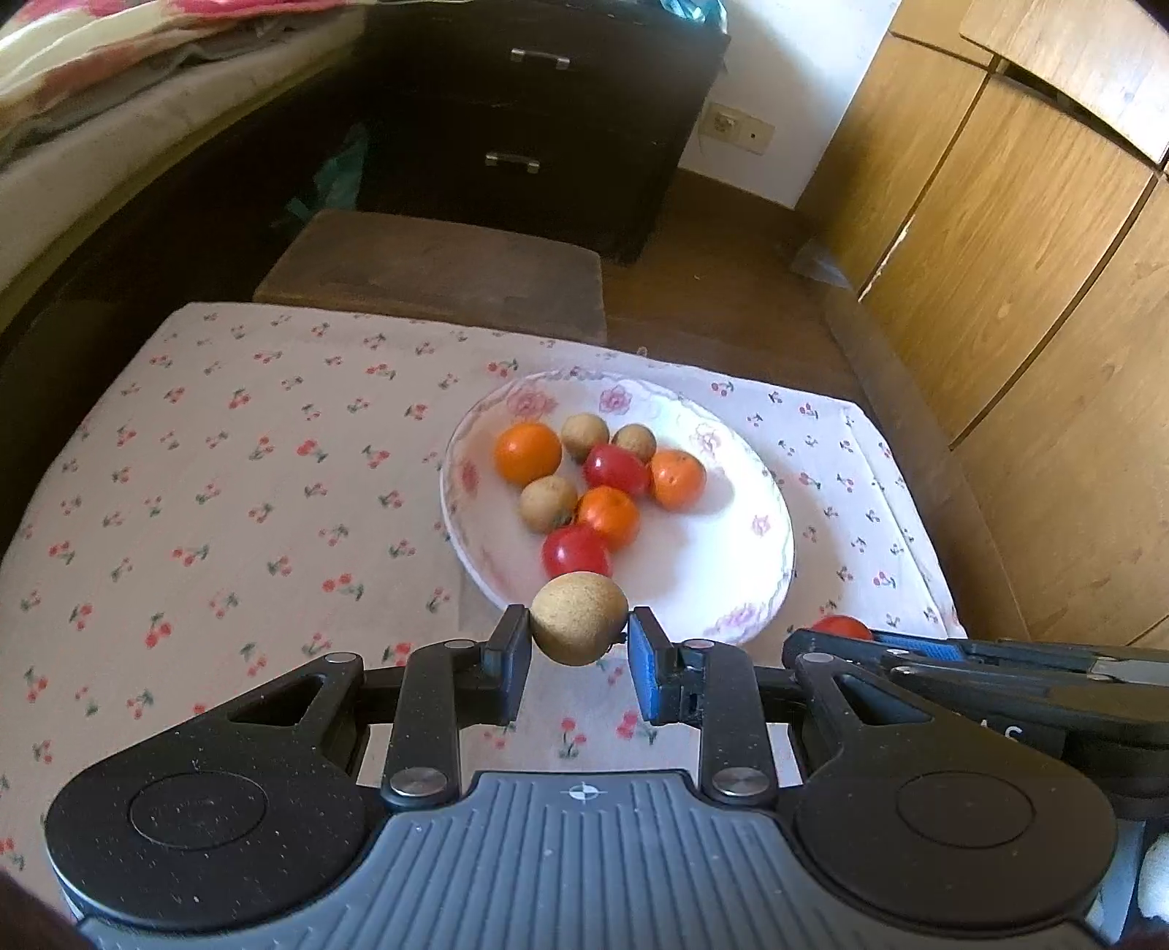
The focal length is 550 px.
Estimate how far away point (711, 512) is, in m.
0.308
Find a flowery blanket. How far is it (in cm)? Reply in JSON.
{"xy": [237, 516], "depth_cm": 23.2}
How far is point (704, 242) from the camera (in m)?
1.159
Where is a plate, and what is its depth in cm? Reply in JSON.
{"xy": [712, 568], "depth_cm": 28.4}
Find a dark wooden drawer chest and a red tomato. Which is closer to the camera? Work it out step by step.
Dark wooden drawer chest: at (533, 117), depth ≈ 73.6 cm
Red tomato: at (570, 549), depth ≈ 24.0 cm
Depths: 24.0 < 73.6
Answer: red tomato
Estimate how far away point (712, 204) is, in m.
1.195
